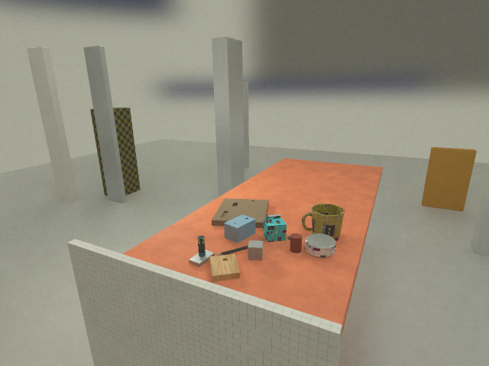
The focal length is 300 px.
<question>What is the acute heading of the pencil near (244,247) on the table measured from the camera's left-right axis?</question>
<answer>26°</answer>
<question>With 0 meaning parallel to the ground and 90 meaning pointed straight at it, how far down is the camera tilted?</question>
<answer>17°</answer>
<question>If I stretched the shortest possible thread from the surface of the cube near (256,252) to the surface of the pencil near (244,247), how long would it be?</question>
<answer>0.7 inches</answer>
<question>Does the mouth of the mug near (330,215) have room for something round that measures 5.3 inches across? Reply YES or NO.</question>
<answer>NO</answer>
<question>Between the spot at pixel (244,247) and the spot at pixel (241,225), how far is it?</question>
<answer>2.8 inches</answer>
